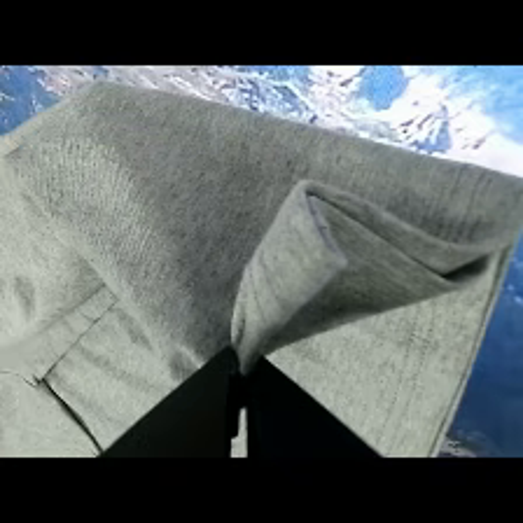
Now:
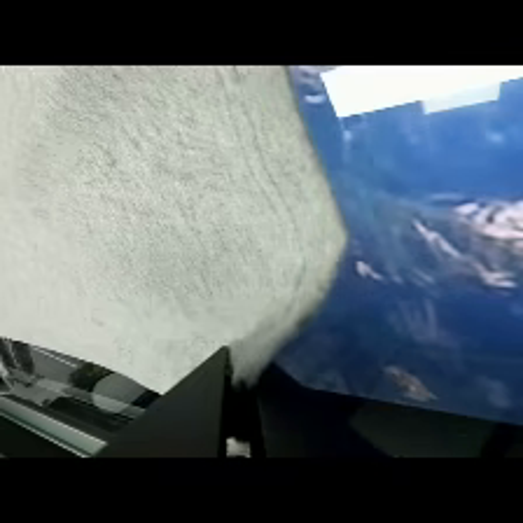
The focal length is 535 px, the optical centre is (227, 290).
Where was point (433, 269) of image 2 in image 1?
out of view
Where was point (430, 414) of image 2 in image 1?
out of view
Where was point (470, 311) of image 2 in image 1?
out of view
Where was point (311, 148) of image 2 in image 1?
out of view
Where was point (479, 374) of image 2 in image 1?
out of view
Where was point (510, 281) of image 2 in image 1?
out of view
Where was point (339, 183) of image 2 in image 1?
out of view
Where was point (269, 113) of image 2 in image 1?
out of view
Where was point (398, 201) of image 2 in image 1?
out of view
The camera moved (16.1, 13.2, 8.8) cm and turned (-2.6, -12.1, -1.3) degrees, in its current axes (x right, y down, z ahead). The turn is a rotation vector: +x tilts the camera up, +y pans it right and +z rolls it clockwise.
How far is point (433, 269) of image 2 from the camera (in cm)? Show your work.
In image 1: out of view, so can't triangulate
Estimated depth ≈ 13.2 cm
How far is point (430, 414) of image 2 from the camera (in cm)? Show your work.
In image 1: out of view, so can't triangulate
Estimated depth ≈ 16.0 cm
